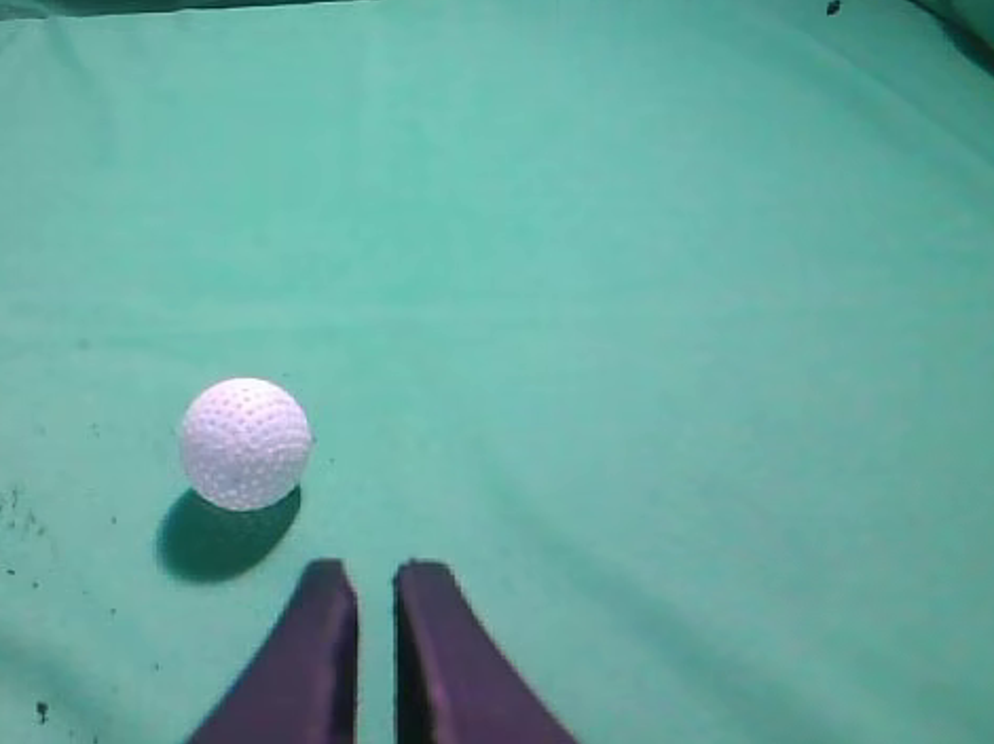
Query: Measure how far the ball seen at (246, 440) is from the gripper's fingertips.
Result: 18.1 centimeters
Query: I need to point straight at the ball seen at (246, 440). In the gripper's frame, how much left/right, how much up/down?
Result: 3.1 centimeters left and 7.8 centimeters down
